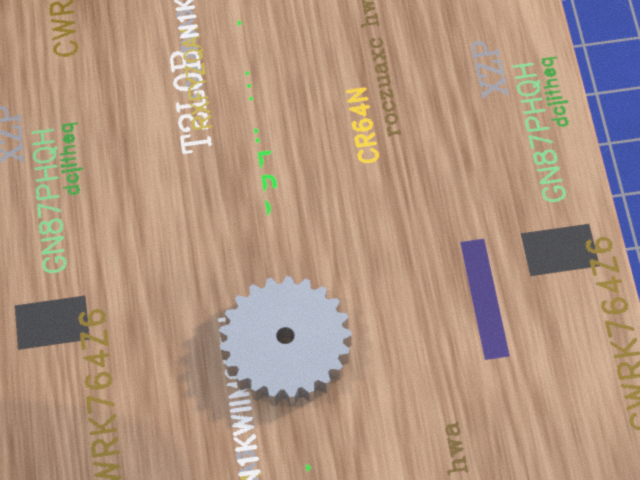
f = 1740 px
- the gear near 291,360 observed depth (centimeters): 69.0
- pixel 162,241 depth (centimeters): 72.7
- viewer distance to pixel 197,324 (centimeters): 70.9
- camera-to-pixel 302,282 distance (centimeters): 70.5
- Distance (the gear near 291,360, pixel 238,353) (centimeters): 2.1
- pixel 229,342 z-depth (centimeters): 69.4
